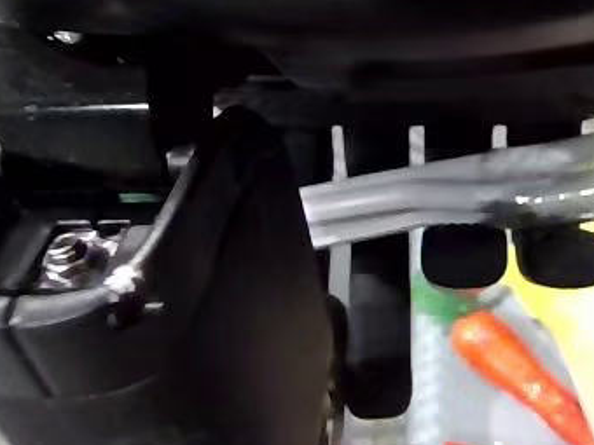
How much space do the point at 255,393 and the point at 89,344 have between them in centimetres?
2.3

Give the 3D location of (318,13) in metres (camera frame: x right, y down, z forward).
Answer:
(0.002, -0.022, 0.054)

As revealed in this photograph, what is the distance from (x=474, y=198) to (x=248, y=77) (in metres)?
0.050

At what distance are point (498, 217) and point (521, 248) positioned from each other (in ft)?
0.041

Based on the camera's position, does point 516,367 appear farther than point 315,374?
Yes

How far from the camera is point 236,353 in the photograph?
0.063 meters

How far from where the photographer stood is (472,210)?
97 millimetres

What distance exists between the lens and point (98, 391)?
0.177 ft

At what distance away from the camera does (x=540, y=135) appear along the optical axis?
3.69 inches

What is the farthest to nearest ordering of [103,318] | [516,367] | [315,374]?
[516,367], [315,374], [103,318]

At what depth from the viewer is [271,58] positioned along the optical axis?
6.0 cm

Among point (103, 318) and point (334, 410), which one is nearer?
point (103, 318)

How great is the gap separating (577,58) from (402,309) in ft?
0.222

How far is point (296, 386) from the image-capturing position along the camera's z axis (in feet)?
0.245

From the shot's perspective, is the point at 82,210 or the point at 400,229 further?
the point at 400,229

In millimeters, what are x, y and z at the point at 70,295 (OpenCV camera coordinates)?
(-20, 6, 50)

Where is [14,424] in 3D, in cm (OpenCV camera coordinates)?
(-2.8, 2.0, 5.8)

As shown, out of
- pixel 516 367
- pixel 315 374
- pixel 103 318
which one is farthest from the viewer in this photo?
pixel 516 367

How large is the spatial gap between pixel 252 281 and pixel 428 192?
4.7cm

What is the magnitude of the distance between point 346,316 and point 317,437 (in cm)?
3.3

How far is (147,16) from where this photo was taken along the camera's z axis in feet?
0.185

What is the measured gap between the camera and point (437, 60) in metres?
0.060

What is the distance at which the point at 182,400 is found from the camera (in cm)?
5.8
